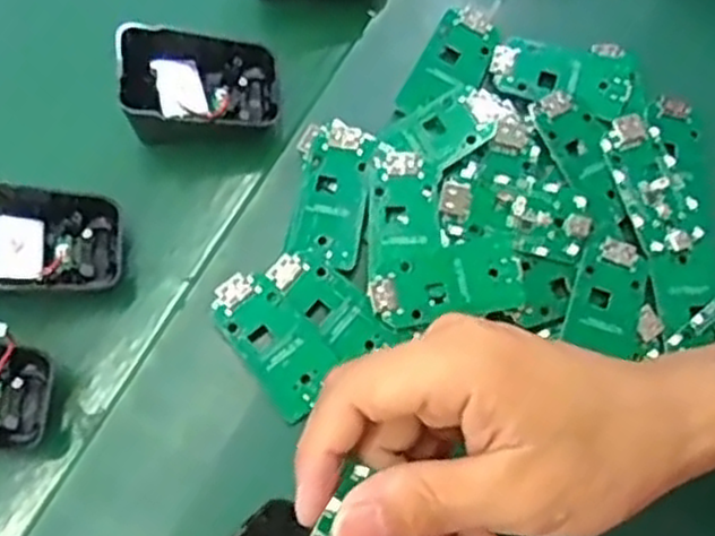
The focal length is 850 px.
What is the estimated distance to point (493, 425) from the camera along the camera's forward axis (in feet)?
0.83

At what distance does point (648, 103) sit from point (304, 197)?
0.540ft

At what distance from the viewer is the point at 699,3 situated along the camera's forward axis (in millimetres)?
425

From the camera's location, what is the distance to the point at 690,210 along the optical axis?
378mm

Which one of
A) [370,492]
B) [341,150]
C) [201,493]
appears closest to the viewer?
[370,492]

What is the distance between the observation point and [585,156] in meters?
0.38

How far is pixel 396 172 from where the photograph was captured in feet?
1.21

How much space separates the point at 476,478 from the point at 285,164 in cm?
18.8

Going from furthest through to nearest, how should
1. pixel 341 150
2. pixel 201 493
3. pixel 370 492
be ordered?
pixel 341 150 > pixel 201 493 > pixel 370 492

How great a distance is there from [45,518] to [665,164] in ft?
0.99

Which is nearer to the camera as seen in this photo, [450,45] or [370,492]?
[370,492]

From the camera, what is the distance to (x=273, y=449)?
34.6 cm

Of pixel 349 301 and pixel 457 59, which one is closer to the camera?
pixel 349 301

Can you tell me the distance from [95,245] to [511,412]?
208 millimetres

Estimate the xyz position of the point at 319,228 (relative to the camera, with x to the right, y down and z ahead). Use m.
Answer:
(-0.016, -0.017, 0.368)

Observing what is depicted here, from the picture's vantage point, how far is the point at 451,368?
0.813 feet

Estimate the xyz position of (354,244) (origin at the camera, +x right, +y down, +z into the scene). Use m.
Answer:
(-0.001, -0.010, 0.366)

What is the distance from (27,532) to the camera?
0.33 metres

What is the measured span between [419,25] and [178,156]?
13.1cm

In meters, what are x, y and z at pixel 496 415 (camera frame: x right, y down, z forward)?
(0.041, 0.044, 0.249)

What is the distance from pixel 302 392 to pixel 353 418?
10.0cm

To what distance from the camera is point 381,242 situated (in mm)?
365
